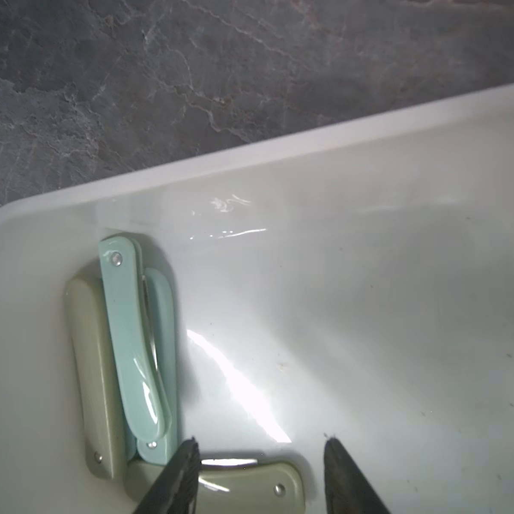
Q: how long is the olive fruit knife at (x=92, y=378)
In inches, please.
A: 3.9 in.
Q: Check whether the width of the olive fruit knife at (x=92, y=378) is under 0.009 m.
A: No.
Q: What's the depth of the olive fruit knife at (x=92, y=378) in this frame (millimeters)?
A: 148 mm.
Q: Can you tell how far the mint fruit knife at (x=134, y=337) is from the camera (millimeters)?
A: 142 mm.
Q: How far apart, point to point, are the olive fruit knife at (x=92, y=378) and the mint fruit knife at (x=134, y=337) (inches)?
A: 1.3 in.
